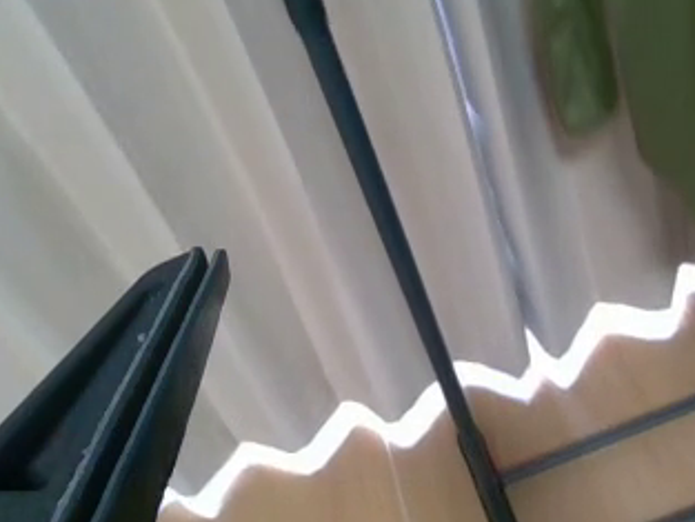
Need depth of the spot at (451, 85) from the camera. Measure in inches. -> 30.3 in
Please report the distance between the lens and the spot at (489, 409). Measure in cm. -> 109.9 cm
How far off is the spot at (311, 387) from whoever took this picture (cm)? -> 103.5 cm
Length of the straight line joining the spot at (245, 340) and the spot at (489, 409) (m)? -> 0.397 m
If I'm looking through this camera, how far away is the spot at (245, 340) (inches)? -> 38.0 in
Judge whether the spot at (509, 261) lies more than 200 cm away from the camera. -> Nope
